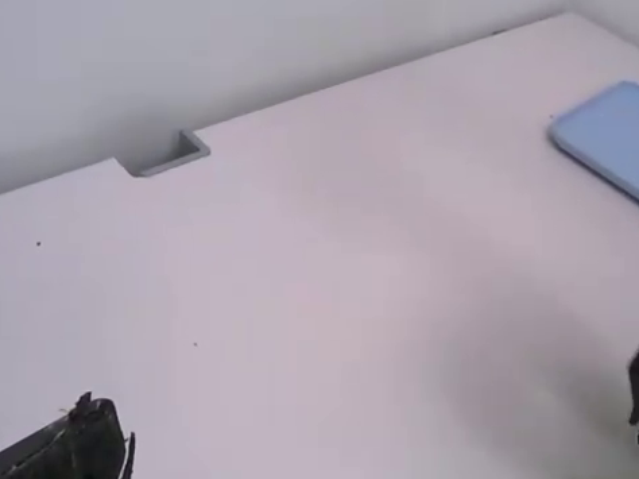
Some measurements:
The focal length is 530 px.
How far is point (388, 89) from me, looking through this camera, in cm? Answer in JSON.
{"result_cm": 55.8}
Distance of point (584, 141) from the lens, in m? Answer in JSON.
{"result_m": 0.557}
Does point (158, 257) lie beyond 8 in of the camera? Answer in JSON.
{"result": true}
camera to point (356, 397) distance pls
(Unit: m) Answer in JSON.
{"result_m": 0.307}
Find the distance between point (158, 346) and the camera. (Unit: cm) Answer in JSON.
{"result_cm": 31.0}
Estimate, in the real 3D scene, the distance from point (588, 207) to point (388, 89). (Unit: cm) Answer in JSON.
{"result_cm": 23.7}
